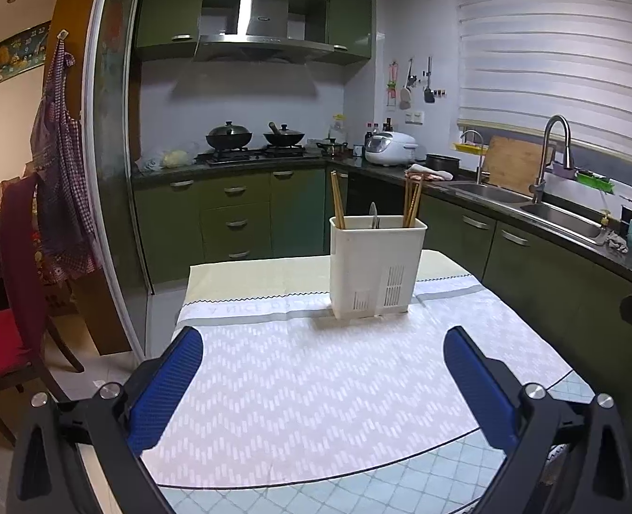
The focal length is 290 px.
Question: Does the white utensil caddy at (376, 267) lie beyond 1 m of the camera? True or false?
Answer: False.

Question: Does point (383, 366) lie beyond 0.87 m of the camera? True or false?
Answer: False.

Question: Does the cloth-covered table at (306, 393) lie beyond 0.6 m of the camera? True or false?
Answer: False.

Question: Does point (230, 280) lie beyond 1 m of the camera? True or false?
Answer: False.

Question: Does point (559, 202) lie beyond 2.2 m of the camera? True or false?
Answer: False.

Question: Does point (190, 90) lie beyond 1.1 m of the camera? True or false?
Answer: True.

